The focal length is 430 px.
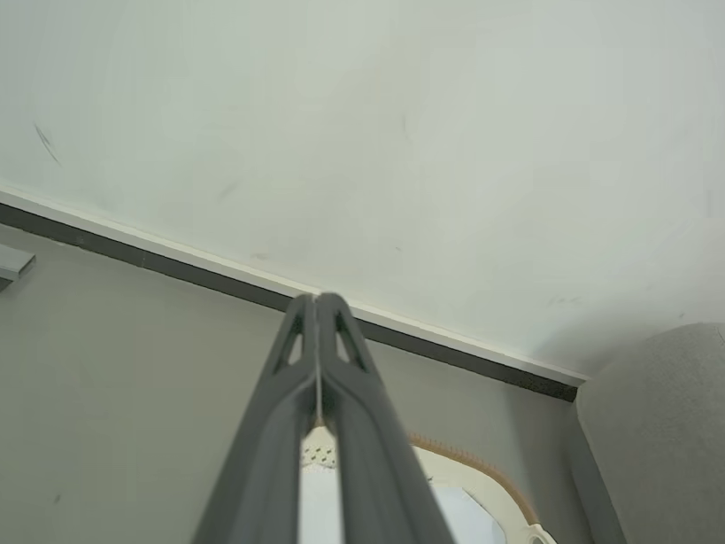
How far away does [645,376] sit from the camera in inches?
24.74

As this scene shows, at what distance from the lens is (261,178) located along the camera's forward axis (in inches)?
24.20

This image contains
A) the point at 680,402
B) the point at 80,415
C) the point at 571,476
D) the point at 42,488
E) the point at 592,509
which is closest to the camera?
the point at 42,488

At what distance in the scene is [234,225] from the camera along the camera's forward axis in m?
0.66

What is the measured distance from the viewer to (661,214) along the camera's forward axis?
0.66 m

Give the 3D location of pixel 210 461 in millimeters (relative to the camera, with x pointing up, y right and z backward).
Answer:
(-239, -191, -522)

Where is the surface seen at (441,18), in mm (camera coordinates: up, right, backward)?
(288, 89, -498)

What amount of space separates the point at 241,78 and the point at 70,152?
0.956 ft

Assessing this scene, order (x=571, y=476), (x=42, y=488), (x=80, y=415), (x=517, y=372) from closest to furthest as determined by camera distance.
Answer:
1. (x=42, y=488)
2. (x=80, y=415)
3. (x=571, y=476)
4. (x=517, y=372)

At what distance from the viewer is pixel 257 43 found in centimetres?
50.7

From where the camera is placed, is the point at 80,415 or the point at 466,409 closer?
the point at 80,415

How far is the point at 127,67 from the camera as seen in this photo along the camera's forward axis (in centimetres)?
51.8

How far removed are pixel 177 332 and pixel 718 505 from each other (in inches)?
27.57

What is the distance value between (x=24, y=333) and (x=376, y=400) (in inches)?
25.79

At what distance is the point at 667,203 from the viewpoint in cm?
64.5

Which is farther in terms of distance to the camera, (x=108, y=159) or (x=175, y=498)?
(x=108, y=159)

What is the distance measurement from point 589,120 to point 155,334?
66.4cm

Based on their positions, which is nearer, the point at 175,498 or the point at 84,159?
the point at 175,498

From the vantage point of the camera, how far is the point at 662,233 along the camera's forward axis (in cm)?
67.6

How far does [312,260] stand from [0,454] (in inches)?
19.00

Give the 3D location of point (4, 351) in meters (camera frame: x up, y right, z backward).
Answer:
(-0.105, -0.468, -0.505)

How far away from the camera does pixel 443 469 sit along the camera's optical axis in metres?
0.51

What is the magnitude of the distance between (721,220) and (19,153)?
1032 mm
